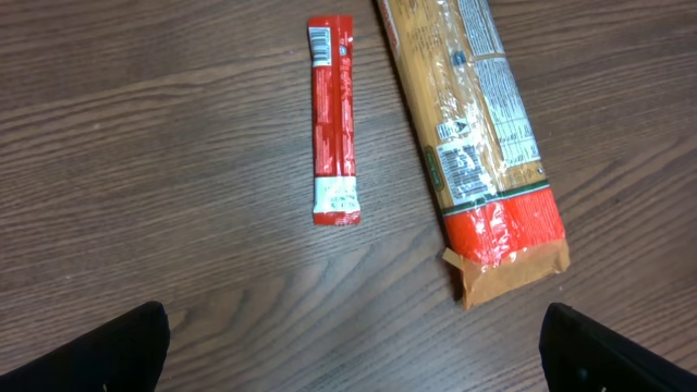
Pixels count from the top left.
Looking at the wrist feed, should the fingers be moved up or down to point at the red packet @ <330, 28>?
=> up
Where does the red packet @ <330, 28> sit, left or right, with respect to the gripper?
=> left
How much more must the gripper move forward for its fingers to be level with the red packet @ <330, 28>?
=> about 22.1cm
